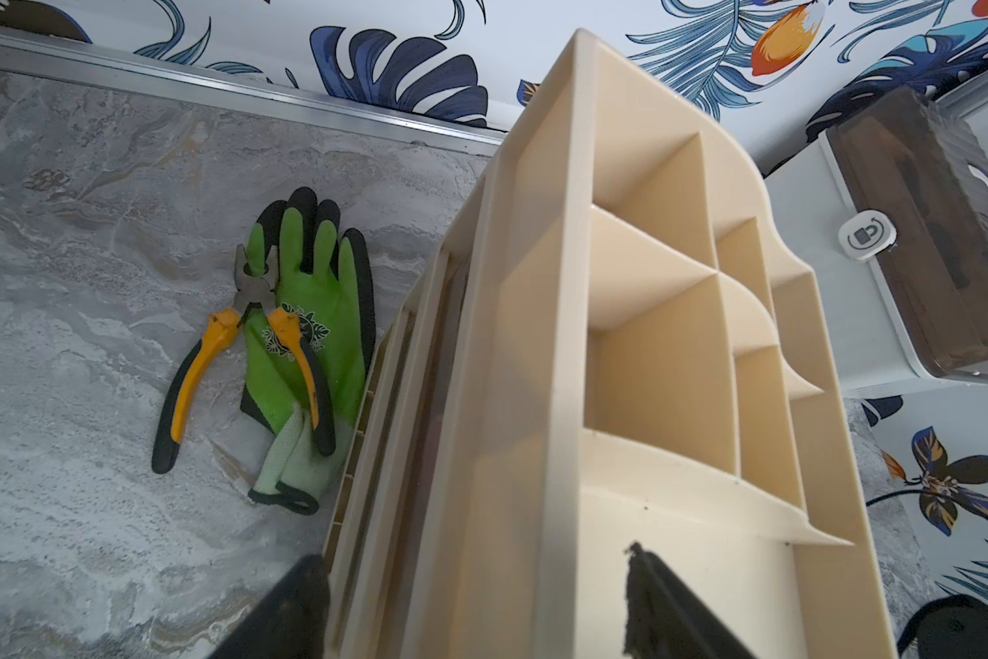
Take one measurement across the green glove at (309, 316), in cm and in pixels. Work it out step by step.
Physical size ≈ 24.0 cm
Edge pixels: (304, 513), (313, 193)
Size in pixels = √((313 − 304)² + (513 − 193)²) = 320 px
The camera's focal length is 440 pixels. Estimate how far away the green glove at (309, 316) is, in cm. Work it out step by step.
Distance = focal length × physical size / size in pixels = 440 × 24.0 / 320 = 33.0 cm
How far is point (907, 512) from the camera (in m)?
0.66
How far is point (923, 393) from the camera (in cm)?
64.5
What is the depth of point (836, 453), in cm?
17.6
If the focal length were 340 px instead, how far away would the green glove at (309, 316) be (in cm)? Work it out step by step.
Distance = focal length × physical size / size in pixels = 340 × 24.0 / 320 = 25.5 cm
